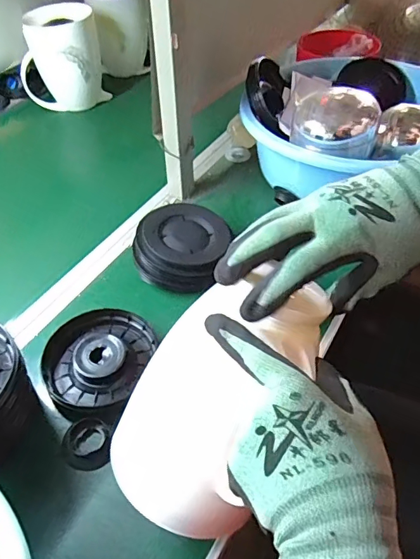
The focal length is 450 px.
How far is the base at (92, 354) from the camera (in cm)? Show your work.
Edges: (43, 351), (155, 351)
True size: about 14.2 cm
Size in the image = 155 - 43 = 112 px
Distance = focal length * true size / size in the image = 450 * 14.2 / 112 = 57.1 cm
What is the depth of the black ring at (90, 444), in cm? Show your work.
Edges: (87, 418), (87, 471)
True size: about 6.0 cm
Size in the image = 471 - 418 = 53 px
Distance = focal length * true size / size in the image = 450 * 6.0 / 53 = 50.9 cm
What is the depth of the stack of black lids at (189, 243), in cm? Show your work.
Edges: (133, 241), (231, 241)
True size: about 14.9 cm
Size in the image = 231 - 133 = 98 px
Distance = focal length * true size / size in the image = 450 * 14.9 / 98 = 68.4 cm
